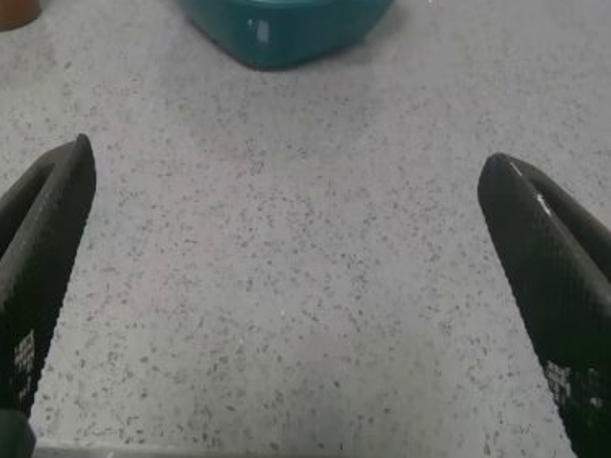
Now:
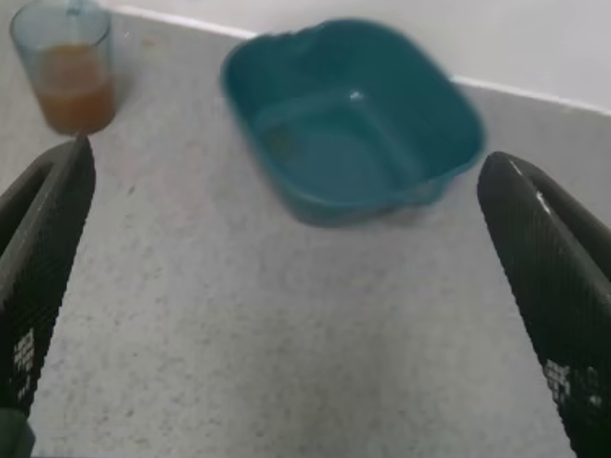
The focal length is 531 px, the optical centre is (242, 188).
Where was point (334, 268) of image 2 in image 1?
[298, 100]
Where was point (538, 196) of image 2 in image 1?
on the gripper
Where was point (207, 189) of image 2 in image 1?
[150, 56]
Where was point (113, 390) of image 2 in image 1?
hidden
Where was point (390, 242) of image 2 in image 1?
[350, 75]
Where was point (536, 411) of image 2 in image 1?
hidden
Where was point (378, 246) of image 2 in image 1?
[340, 80]
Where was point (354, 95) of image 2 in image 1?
out of view
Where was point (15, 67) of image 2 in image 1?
out of view
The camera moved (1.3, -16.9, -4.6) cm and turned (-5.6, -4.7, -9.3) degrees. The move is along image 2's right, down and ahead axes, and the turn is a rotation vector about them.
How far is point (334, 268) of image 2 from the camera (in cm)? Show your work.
Same point in image 1: (298, 100)
Lens distortion: small
With the camera's turn undone = (298, 100) rotated by (5.6, 4.7, 9.3) degrees = (362, 59)
Disparity in y = 59 - 268 = -209 px
Pixels from centre = 59 - 188 = -129 px
Depth = (focal length * move down - pixels from centre * move ahead) / disparity = (531 * (-16.9) - (-129) * (-4.6)) / (-209) = (-8973.9 - 593.4) / (-209) = -9567.3 / (-209) = 45.8 cm
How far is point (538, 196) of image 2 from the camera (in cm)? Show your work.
Same point in image 1: it moves with the camera, so can't triangulate
Depth by eye ≈ 10.1 cm
